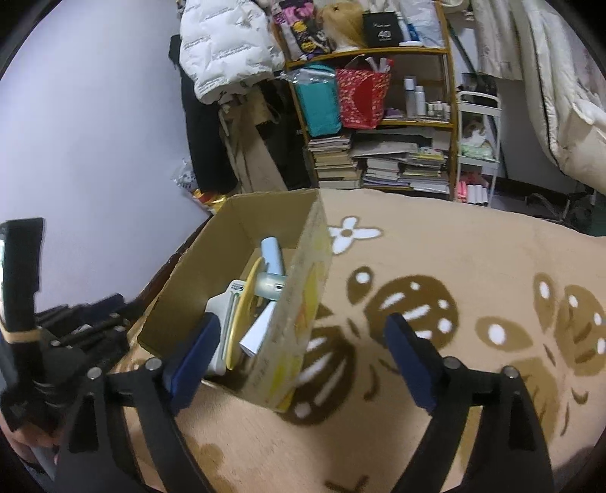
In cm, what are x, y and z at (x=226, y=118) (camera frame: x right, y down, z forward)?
(-32.8, -57.6, 85.4)

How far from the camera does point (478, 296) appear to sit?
235mm

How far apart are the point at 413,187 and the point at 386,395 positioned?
0.993 meters

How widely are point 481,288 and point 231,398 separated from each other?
1.125ft

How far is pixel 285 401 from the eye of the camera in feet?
0.650

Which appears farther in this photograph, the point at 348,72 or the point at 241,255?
the point at 348,72

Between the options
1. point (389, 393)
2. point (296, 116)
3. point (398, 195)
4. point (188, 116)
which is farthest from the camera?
point (296, 116)

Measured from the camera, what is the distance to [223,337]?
233 mm

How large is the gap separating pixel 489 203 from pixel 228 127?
48.25 inches

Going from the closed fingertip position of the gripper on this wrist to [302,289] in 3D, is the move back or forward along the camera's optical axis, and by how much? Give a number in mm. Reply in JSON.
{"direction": "forward", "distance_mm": 97}

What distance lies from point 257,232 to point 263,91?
0.901m

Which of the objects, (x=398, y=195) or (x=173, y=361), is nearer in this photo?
(x=173, y=361)

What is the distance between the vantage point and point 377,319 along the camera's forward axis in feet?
0.846

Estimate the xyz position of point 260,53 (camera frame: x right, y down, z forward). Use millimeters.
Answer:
(-143, -666, 567)

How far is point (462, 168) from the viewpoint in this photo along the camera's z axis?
0.902 metres

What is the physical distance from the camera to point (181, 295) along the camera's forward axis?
0.250 m

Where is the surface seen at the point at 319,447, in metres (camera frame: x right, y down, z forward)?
(0.016, 0.193, 0.171)

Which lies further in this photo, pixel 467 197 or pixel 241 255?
pixel 467 197

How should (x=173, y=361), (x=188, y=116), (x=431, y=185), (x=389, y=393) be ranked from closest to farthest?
(x=173, y=361) < (x=389, y=393) < (x=188, y=116) < (x=431, y=185)

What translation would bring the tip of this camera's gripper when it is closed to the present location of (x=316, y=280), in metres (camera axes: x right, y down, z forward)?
(0.015, -0.003, 0.143)

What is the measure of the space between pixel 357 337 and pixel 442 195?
3.295 feet

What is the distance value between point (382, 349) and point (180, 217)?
1198 millimetres

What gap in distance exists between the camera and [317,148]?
3.252 ft

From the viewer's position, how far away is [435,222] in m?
0.349

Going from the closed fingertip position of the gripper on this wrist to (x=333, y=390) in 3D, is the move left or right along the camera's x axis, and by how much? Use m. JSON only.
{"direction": "right", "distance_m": 0.031}

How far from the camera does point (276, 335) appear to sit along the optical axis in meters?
0.175

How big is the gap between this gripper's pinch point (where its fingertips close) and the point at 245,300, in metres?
0.131
